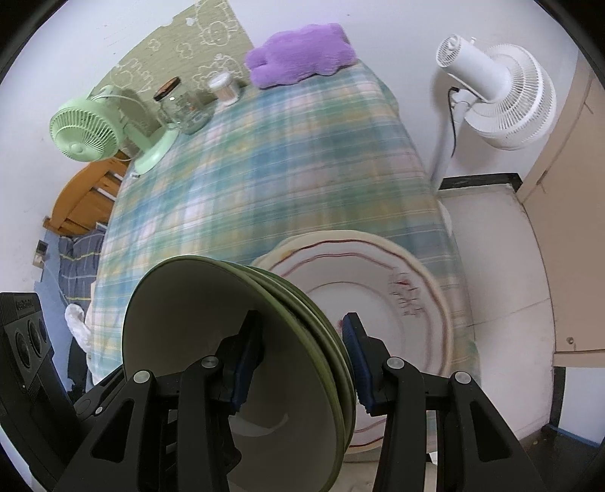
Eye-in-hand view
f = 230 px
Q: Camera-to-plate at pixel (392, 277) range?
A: approximately 18.9 cm
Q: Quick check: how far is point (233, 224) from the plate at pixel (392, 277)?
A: approximately 21.8 cm
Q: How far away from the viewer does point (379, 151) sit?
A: approximately 27.4 cm
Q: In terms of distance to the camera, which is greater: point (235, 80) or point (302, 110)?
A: point (235, 80)
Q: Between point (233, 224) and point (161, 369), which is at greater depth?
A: point (233, 224)
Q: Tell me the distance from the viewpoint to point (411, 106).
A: approximately 52.6 cm
